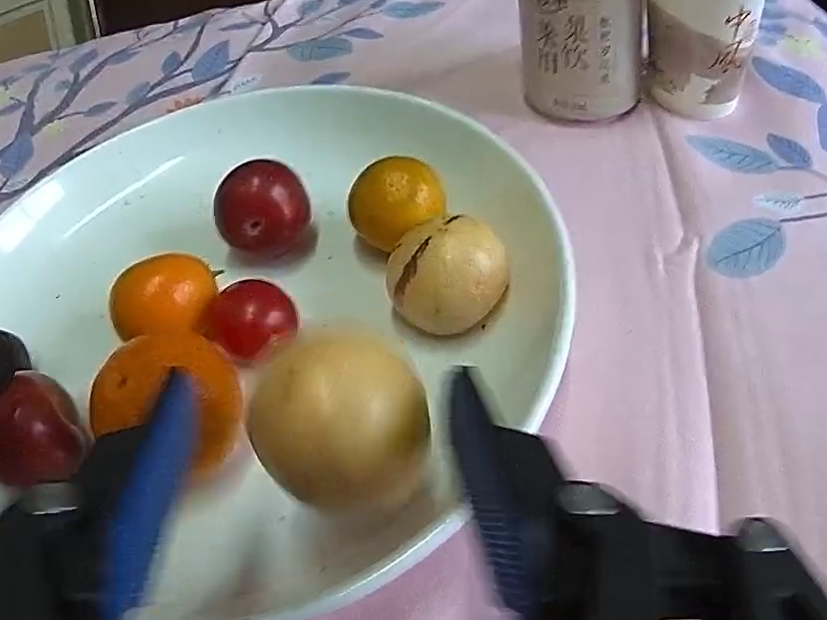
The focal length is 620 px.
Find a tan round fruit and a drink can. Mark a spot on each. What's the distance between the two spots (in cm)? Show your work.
Tan round fruit: pixel (448, 268), depth ≈ 18.9 cm
Drink can: pixel (581, 3), depth ≈ 25.1 cm
Gap across the image ≈ 14.0 cm
Depth gap = 25.1 - 18.9 = 6.2 cm
Straight-line distance = √(gap across the image² + depth gap²) = √(14.0² + 6.2²) = 15.3 cm
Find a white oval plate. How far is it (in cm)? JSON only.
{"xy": [249, 560], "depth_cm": 15.5}
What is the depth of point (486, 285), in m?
0.191
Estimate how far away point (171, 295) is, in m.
0.205
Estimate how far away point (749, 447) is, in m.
0.145
